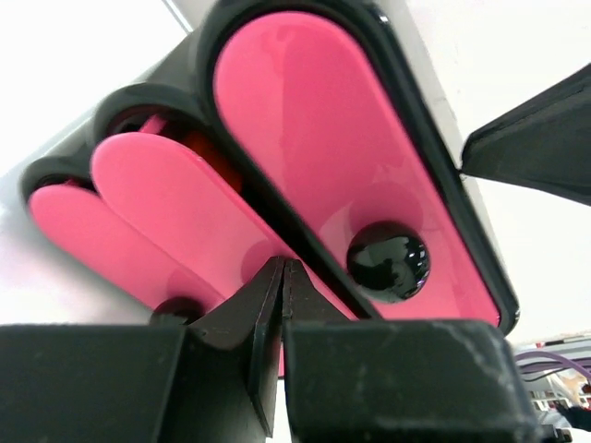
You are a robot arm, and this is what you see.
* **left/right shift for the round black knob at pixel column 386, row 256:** Right by 3.7 centimeters
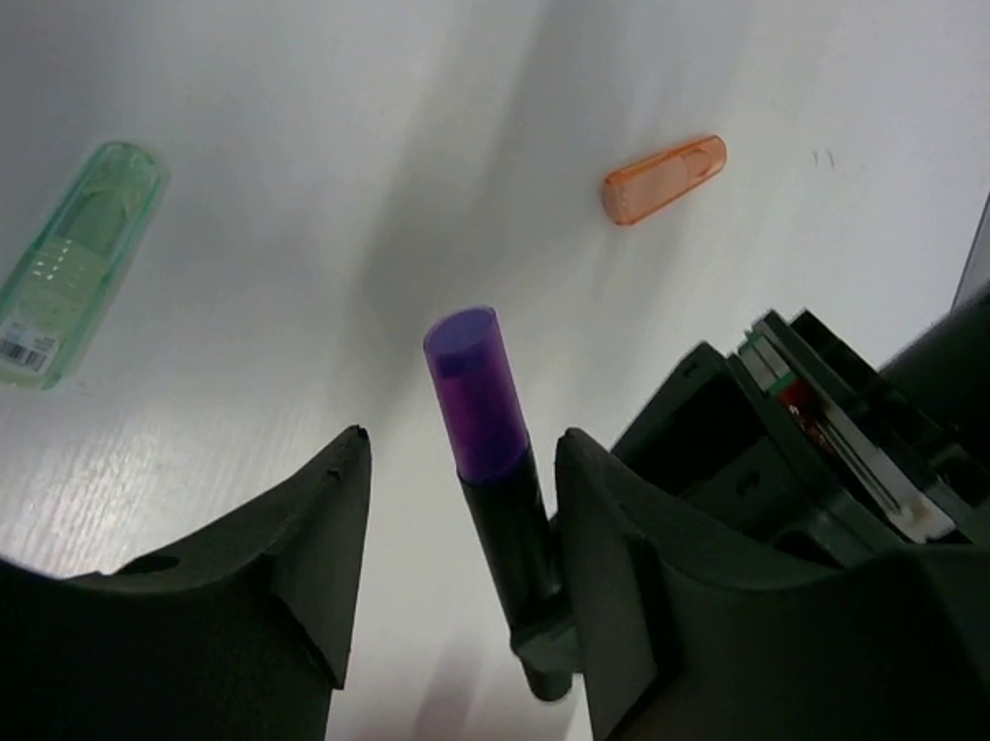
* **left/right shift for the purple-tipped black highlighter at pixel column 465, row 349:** Right by 0.1 centimeters
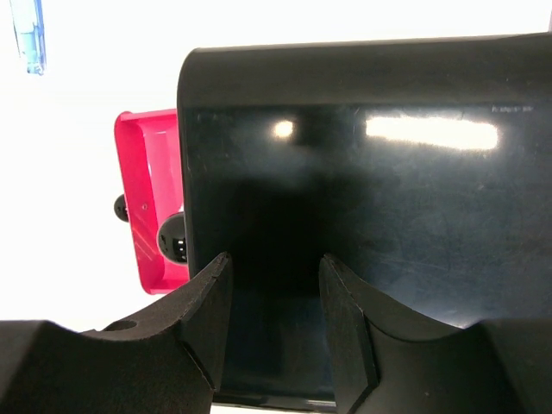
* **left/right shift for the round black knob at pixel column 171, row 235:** Left by 5.7 centimeters
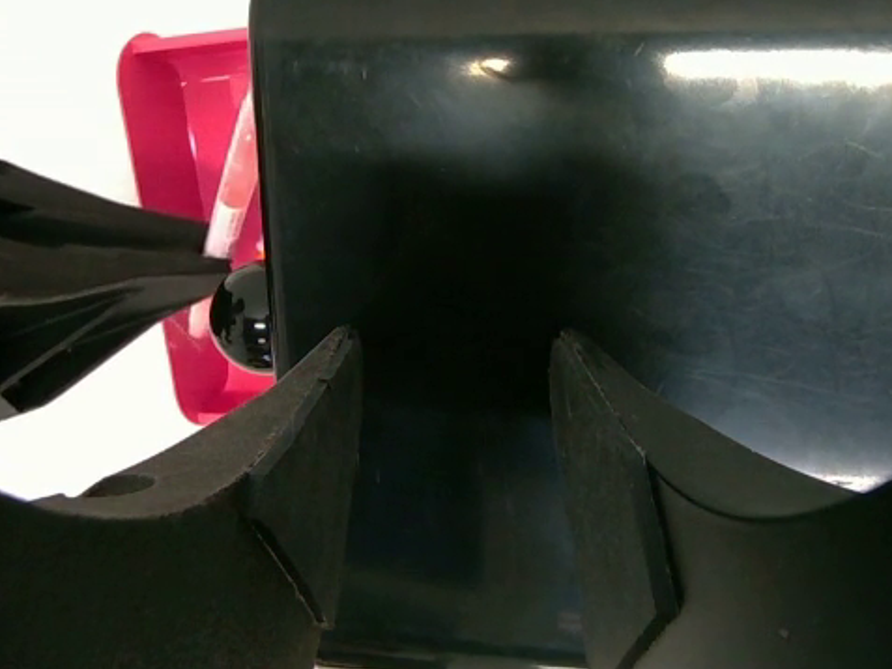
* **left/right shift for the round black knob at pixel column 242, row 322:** Left by 5.5 centimeters
